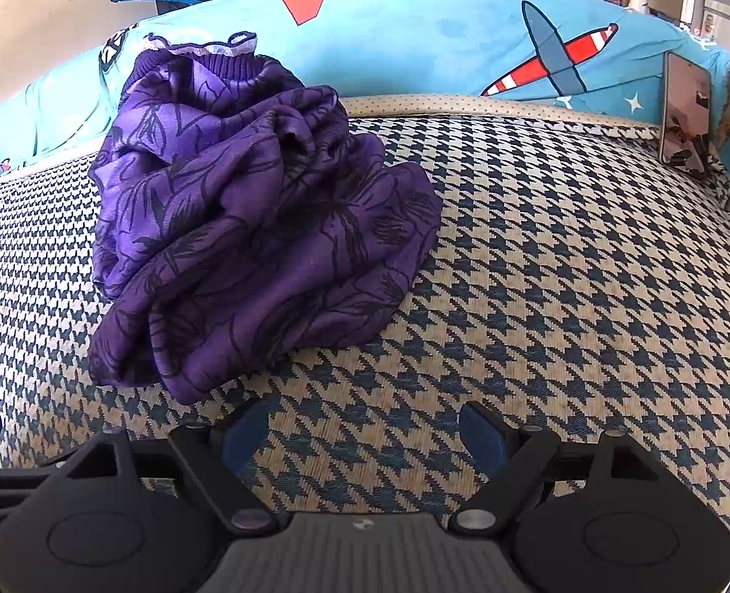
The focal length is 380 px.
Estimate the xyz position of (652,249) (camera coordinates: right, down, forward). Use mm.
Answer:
(237, -43, 249)

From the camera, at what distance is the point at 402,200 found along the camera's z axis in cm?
24.9

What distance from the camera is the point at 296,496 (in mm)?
175

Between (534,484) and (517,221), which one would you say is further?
(517,221)

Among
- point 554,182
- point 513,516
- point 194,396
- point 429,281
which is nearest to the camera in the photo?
point 513,516

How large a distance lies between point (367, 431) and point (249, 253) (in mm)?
116

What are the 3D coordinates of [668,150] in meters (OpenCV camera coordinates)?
(0.368, -0.184, 0.331)

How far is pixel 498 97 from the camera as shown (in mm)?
401

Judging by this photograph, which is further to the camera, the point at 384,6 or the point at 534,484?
the point at 384,6

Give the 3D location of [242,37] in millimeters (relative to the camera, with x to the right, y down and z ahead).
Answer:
(-80, -174, 203)

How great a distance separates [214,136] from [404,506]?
0.228 meters

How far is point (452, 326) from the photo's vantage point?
0.230 metres

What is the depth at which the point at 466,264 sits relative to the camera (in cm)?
25.9

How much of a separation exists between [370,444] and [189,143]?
7.89 inches

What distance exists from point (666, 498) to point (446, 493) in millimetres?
135

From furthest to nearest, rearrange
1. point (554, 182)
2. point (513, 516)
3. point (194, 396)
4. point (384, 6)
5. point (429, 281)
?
point (384, 6) → point (554, 182) → point (429, 281) → point (194, 396) → point (513, 516)

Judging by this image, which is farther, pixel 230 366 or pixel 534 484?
pixel 230 366

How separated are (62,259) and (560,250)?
19.76 inches

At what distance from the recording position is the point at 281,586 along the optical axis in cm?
4.0

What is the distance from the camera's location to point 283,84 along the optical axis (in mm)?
243

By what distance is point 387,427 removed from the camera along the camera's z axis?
0.642 ft

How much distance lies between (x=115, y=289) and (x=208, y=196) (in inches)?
4.01

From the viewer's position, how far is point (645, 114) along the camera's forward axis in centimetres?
35.8
